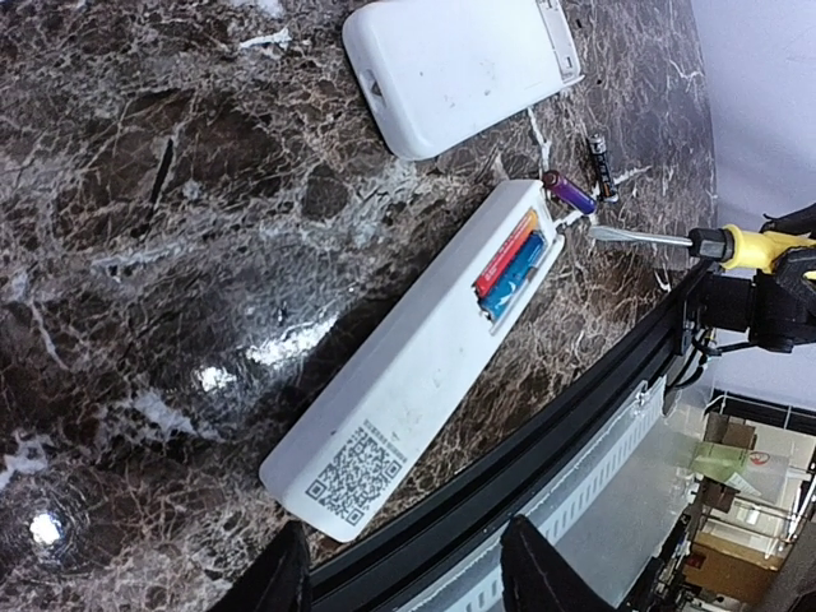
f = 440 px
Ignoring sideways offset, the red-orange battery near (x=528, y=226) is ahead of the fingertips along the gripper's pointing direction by 99 mm.
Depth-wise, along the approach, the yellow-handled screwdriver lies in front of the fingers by 78 mm.
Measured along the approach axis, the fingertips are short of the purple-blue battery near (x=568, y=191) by 141 mm.
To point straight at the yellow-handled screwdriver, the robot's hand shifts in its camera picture up.
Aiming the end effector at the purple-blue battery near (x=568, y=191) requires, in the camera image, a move up.
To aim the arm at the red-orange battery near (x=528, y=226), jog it 48 mm right and 50 mm up.
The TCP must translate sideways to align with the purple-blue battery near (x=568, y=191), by 80 mm right.
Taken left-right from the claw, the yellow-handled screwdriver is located 136 mm right.
